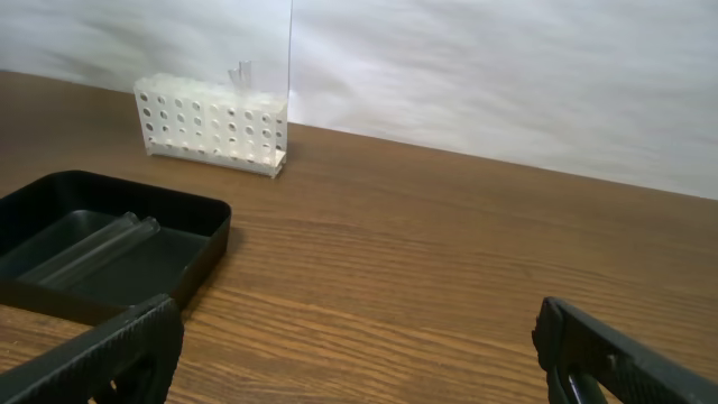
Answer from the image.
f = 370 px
### Determine whether the white perforated plastic rack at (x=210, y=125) is positioned to the right of the gripper in the frame.
[1] No
[2] Yes
[1] No

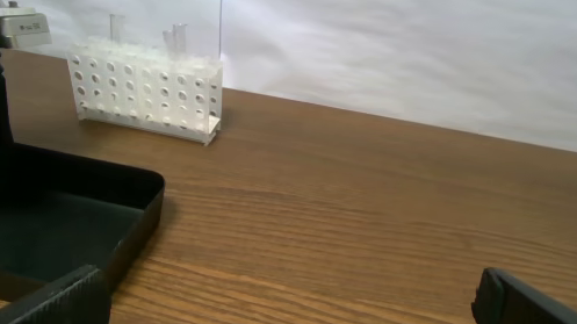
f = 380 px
### Determine whether the white perforated plastic rack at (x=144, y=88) is positioned to the right of the gripper in the frame.
[1] Yes
[2] No
[2] No

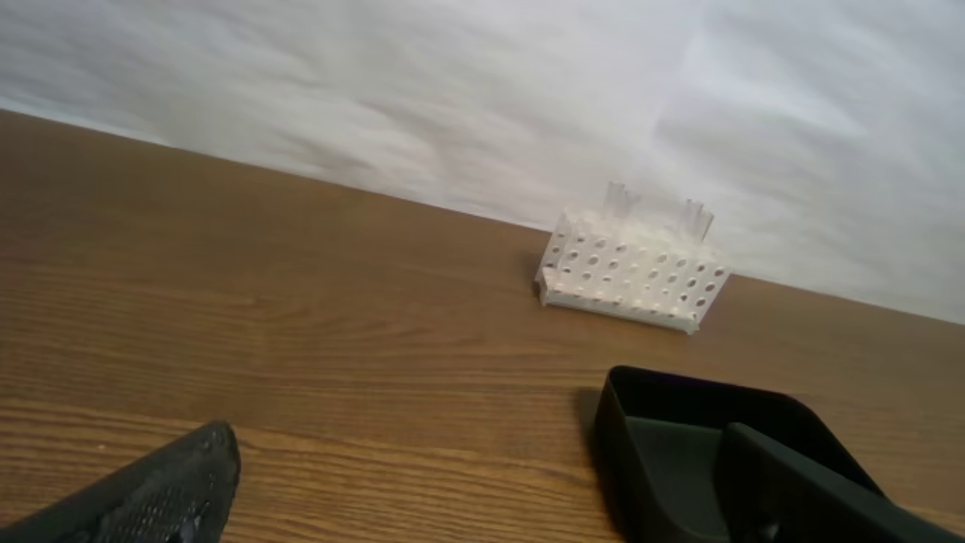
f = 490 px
### Determine whether the white perforated plastic rack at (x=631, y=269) is positioned to the right of the gripper in the frame.
[1] Yes
[2] No
[1] Yes

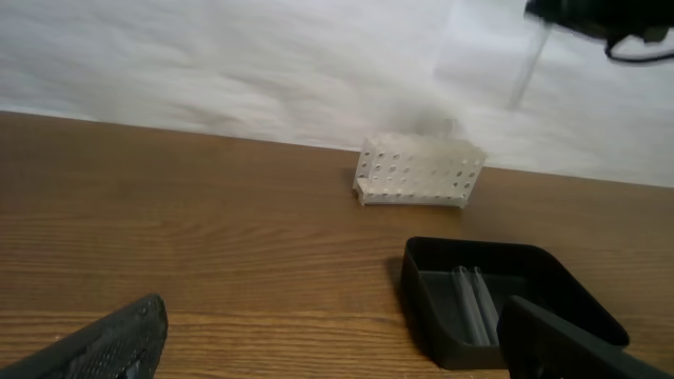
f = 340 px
### Determine whether the black tray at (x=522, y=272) is positioned to the right of the gripper in the frame.
[1] Yes
[2] No
[1] Yes

